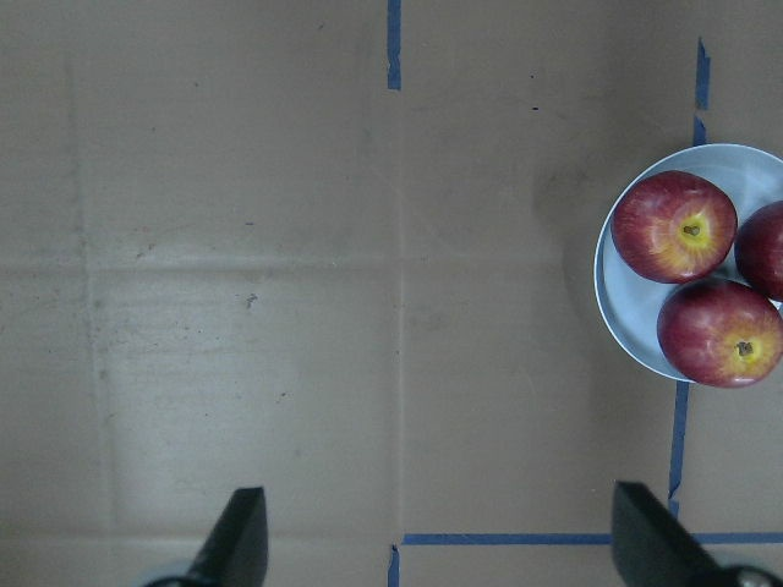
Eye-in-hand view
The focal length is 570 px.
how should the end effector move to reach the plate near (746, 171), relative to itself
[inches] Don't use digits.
right ten inches, up five inches, forward eleven inches
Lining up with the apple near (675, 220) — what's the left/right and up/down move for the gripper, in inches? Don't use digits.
right seven inches, up three inches
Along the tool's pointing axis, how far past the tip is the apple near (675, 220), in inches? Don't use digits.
nine inches
